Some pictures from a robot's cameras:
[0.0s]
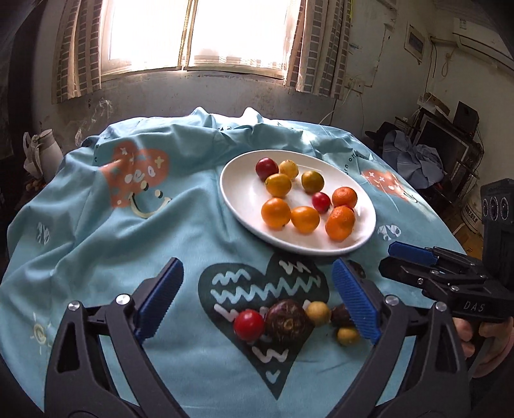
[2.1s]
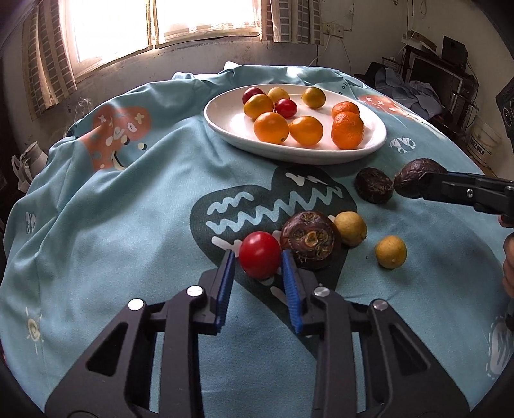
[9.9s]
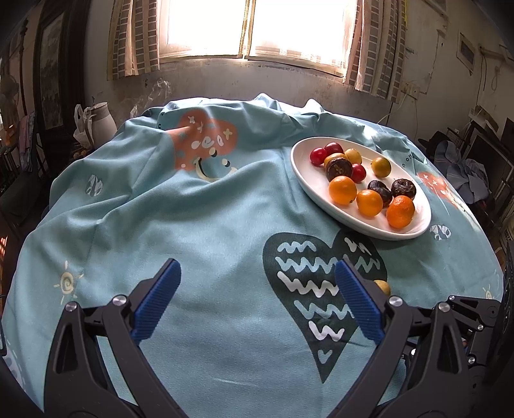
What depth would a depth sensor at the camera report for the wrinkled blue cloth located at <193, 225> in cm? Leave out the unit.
20.9

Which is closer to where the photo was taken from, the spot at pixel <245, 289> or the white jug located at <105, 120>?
spot at pixel <245, 289>

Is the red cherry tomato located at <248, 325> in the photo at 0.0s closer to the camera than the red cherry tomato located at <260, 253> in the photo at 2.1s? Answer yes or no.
no

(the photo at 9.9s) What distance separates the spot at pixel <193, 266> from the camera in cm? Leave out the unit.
17.1

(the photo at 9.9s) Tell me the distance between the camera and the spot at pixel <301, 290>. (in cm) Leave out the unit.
16.9

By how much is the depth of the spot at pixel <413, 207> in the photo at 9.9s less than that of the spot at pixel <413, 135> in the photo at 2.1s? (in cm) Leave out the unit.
4.2

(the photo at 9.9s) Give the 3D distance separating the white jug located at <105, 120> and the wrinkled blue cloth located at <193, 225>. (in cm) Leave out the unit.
80.5

